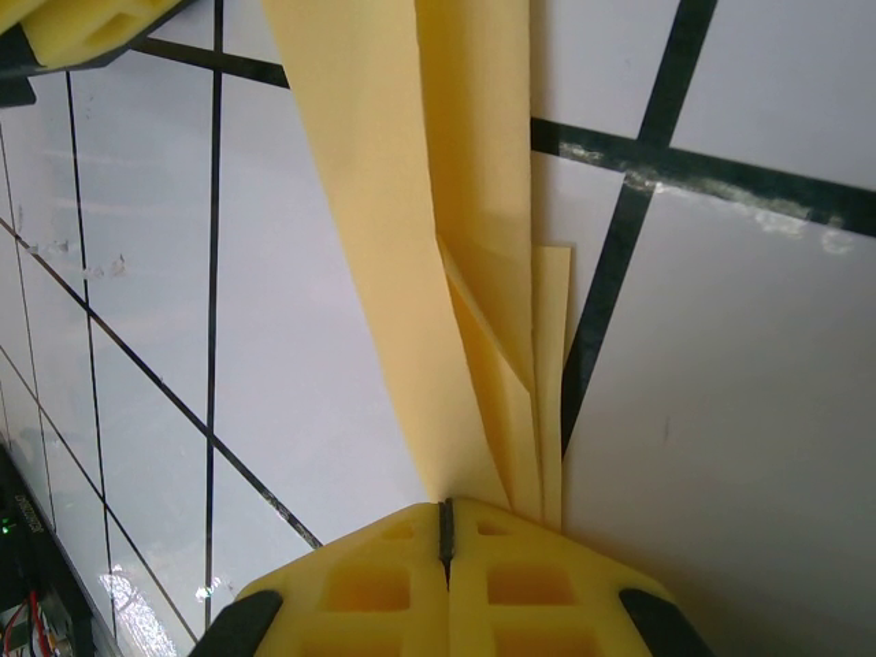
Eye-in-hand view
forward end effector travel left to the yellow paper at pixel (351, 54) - 0.023 meters.
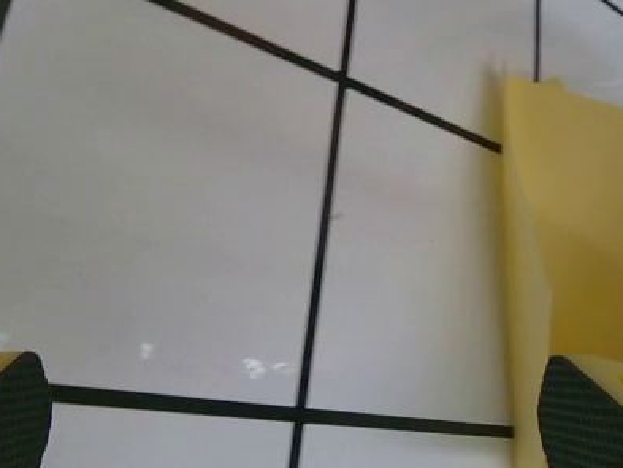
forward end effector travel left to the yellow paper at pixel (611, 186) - 0.167 meters.
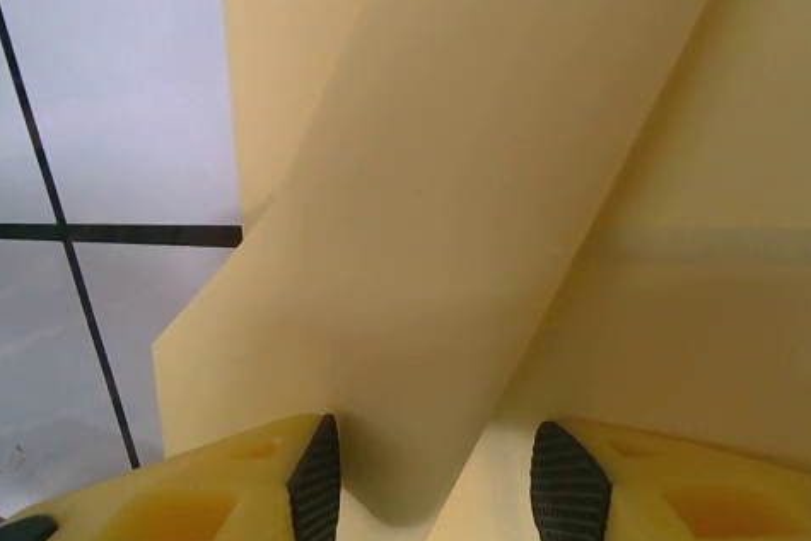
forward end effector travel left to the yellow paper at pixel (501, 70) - 0.007 meters.
